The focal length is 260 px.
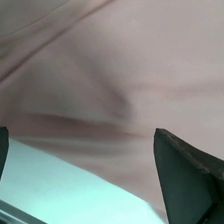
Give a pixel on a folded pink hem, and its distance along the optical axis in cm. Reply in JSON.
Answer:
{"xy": [100, 70], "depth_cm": 17.1}

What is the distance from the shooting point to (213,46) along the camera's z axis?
17.7cm

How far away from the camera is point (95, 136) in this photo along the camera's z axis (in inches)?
7.87

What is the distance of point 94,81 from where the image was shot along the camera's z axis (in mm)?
175

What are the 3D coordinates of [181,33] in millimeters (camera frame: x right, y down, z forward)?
(44, -50, 168)

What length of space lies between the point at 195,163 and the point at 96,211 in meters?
0.17

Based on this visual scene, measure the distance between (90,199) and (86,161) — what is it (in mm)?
47

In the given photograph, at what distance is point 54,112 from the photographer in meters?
0.18

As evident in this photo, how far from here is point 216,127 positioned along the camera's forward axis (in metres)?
0.21

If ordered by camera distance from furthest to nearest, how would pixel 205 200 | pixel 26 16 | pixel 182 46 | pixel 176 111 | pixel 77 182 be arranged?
pixel 77 182, pixel 176 111, pixel 182 46, pixel 26 16, pixel 205 200

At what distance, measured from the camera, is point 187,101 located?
197 mm

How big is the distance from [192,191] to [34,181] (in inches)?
6.03

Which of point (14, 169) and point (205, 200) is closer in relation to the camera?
point (205, 200)

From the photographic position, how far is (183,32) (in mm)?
168

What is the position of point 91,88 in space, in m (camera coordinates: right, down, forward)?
(-0.014, -0.016, 0.177)

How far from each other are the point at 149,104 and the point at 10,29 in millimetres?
106

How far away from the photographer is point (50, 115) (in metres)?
0.18

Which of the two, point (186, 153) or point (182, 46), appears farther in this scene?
point (182, 46)
